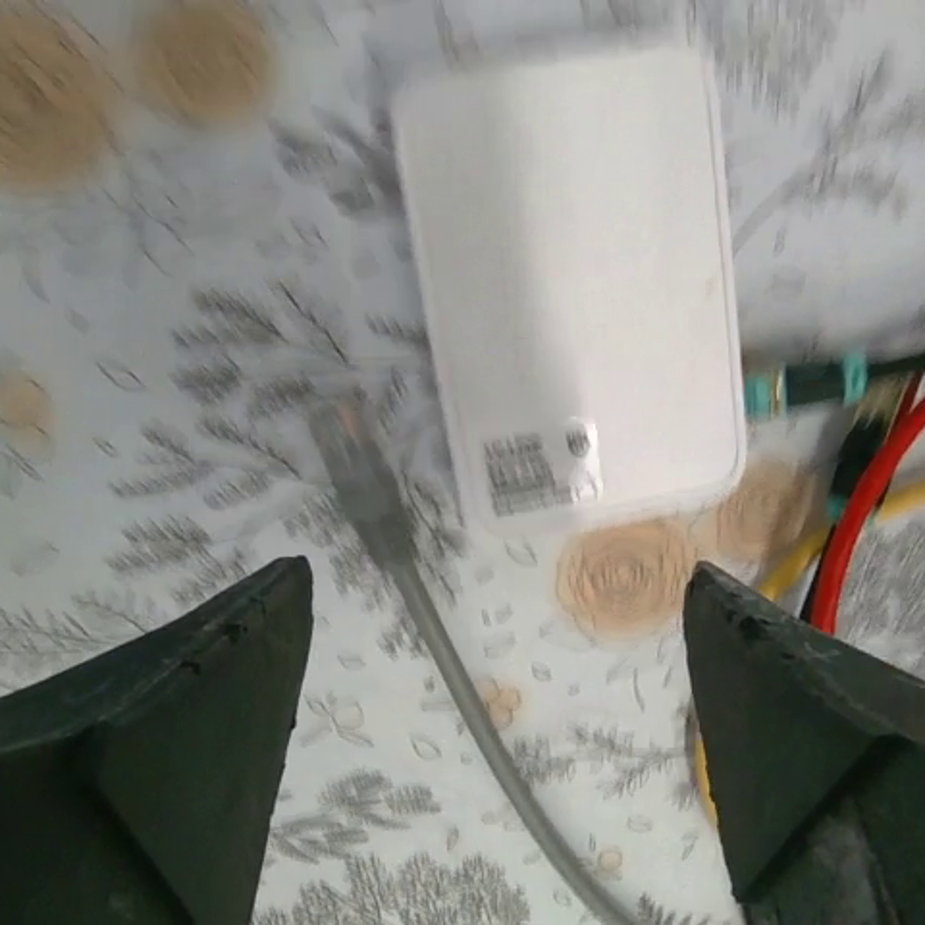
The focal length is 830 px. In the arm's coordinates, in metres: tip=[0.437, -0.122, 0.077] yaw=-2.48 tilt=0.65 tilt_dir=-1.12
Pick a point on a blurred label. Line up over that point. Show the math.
Blurred label: pixel (536, 469)
Where the gripper would land: (462, 504)
Offset right in the picture ≈ 0.018 m
Offset up in the picture ≈ 0.008 m
Picture right, in the arm's axes = (cos(yaw), sin(yaw)) = (cos(-2.48), sin(-2.48)) = (-0.789, -0.614)
Picture up, in the arm's axes = (-sin(yaw), cos(yaw)) = (0.614, -0.789)
Move = offset right × picture right + offset up × picture up = 0.018 × (-0.789, -0.614) + 0.008 × (0.614, -0.789) = (-0.009, -0.017) m
Target = tip + move = (0.437, -0.122) + (-0.009, -0.017) = (0.428, -0.139) m
Distance to move = √((-0.009)² + (-0.017)²) = 0.019 m
Lined up before moving (within 0.02 m)? 0.019 < 0.02, so yes
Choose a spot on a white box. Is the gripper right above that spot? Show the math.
White box: pixel (569, 249)
Where the gripper would land: (462, 504)
Offset right in the picture ≈ 0.025 m
Offset up in the picture ≈ 0.058 m
Picture right, in the arm's axes = (cos(yaw), sin(yaw)) = (cos(-2.48), sin(-2.48)) = (-0.789, -0.614)
Picture up, in the arm's axes = (-sin(yaw), cos(yaw)) = (0.614, -0.789)
Move = offset right × picture right + offset up × picture up = 0.025 × (-0.789, -0.614) + 0.058 × (0.614, -0.789) = (0.016, -0.061) m
Target = tip + move = (0.437, -0.122) + (0.016, -0.061) = (0.453, -0.183) m
Distance to move = √(0.016² + (-0.061)²) = 0.063 m
Lined up (within 0.02 m)? 0.063 ≥ 0.02, so no
